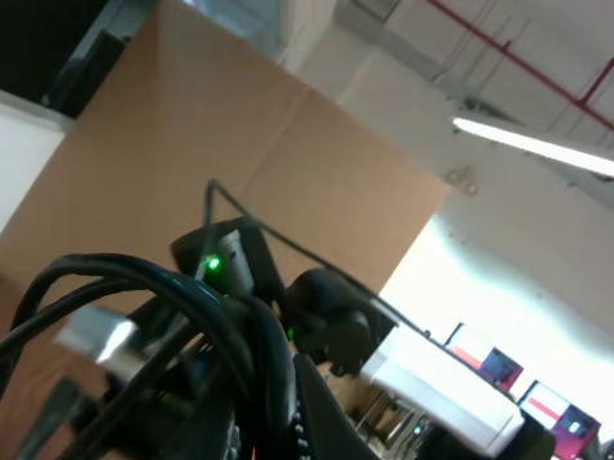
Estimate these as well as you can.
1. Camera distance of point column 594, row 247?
3.55 metres
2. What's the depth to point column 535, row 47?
2.98 metres
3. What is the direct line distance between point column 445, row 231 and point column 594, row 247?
1.19 metres
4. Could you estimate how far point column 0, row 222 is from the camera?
0.89 metres
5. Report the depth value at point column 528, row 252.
3.55 metres
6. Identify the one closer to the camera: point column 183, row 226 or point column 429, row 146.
point column 183, row 226
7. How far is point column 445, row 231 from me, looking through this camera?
3.52 metres
